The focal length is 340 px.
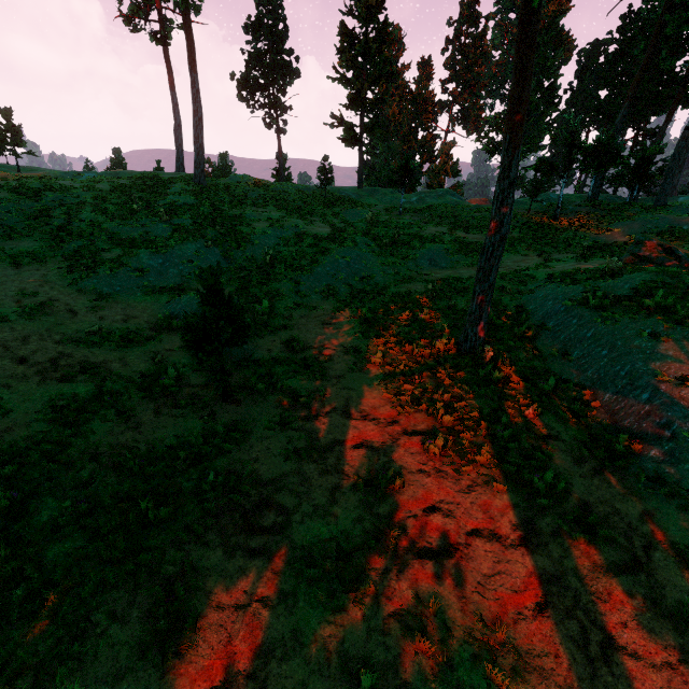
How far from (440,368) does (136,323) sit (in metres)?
10.7

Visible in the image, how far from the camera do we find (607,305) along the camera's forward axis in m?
11.1

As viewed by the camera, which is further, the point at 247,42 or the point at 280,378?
the point at 247,42

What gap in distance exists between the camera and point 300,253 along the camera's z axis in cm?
1861

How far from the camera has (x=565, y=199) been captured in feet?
129

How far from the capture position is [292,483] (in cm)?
703

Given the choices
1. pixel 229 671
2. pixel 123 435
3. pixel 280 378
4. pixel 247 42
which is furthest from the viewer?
pixel 247 42

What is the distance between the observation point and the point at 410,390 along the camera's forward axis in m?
10.0

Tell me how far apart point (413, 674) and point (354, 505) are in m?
2.59

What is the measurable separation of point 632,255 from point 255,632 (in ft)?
68.6

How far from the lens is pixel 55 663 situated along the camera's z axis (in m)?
4.23

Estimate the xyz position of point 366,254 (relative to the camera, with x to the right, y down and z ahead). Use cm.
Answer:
(122, -499, 1911)

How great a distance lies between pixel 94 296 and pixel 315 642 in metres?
14.4

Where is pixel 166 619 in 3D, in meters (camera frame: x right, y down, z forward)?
(-2.42, 3.74, 4.68)

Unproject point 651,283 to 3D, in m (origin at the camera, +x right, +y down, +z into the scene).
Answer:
(9.97, -1.97, 11.18)

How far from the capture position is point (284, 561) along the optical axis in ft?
18.6

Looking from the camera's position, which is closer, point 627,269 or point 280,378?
point 280,378

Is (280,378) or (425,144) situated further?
(425,144)

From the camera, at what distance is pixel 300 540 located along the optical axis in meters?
5.99

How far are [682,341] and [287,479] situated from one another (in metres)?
10.4

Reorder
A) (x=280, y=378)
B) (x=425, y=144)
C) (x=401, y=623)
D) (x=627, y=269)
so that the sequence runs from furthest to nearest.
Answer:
1. (x=425, y=144)
2. (x=627, y=269)
3. (x=280, y=378)
4. (x=401, y=623)

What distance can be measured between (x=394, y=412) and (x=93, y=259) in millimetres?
15710

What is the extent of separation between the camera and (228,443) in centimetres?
782
